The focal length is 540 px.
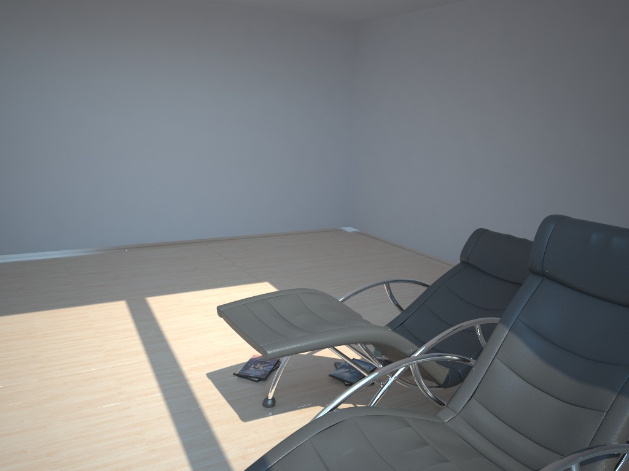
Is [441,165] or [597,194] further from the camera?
[441,165]

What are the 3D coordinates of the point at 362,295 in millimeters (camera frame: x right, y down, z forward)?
(459, 576, 5186)

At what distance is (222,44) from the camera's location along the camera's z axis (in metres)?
6.71

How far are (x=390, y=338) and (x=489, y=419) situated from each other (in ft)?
1.80

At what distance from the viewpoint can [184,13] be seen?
253 inches

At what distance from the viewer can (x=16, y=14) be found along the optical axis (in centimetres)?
559

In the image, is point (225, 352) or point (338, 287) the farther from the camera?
point (338, 287)

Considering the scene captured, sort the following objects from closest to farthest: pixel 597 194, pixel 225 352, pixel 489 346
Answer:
1. pixel 489 346
2. pixel 225 352
3. pixel 597 194

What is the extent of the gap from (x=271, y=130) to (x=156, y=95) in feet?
5.07

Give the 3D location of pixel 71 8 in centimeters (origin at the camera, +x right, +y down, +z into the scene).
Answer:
(-260, -243, 583)

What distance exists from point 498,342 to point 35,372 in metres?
2.82

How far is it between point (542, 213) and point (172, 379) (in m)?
3.77

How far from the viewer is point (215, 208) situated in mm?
7097

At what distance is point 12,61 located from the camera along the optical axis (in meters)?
5.66

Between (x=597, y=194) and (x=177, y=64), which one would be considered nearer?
(x=597, y=194)

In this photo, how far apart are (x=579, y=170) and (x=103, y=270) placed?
476cm

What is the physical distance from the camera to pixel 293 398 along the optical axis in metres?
3.26

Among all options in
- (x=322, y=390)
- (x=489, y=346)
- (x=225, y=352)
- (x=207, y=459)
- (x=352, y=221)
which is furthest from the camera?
(x=352, y=221)

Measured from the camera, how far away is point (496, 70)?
561 centimetres

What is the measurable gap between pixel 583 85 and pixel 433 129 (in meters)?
1.94

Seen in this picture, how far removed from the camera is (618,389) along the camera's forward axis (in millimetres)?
1973

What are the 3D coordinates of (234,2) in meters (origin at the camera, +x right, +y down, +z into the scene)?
(-0.94, -2.76, 6.42)

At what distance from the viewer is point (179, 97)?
658 cm
